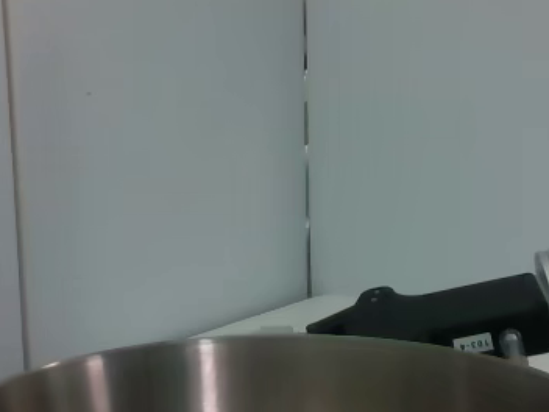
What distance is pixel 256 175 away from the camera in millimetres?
892

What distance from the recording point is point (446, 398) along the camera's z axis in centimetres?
36.0

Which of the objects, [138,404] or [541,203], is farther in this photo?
[541,203]

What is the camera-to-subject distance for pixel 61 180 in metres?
0.682

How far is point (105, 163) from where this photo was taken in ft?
2.365

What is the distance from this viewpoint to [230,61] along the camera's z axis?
849 mm

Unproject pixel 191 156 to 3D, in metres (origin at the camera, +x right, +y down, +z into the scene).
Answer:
(-0.071, -0.042, 0.808)

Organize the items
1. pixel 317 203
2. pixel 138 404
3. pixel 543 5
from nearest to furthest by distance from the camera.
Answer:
1. pixel 138 404
2. pixel 543 5
3. pixel 317 203

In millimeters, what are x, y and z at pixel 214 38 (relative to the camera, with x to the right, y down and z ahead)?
(-52, -145, 828)

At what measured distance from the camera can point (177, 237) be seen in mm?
798

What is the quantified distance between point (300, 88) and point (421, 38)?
0.128m

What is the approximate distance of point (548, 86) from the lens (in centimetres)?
83.5

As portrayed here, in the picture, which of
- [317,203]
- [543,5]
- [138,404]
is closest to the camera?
[138,404]

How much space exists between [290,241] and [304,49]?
19.1 cm

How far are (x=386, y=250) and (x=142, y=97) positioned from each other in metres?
0.305

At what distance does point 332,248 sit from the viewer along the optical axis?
0.962 metres

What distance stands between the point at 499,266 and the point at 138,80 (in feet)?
1.203

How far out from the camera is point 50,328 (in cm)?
67.8

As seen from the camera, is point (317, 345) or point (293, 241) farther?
point (293, 241)

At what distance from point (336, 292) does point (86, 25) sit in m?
0.400

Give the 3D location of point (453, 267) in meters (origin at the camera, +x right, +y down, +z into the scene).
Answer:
(0.165, 0.058, 0.896)

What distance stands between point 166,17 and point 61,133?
15.2 centimetres

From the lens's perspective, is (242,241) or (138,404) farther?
(242,241)
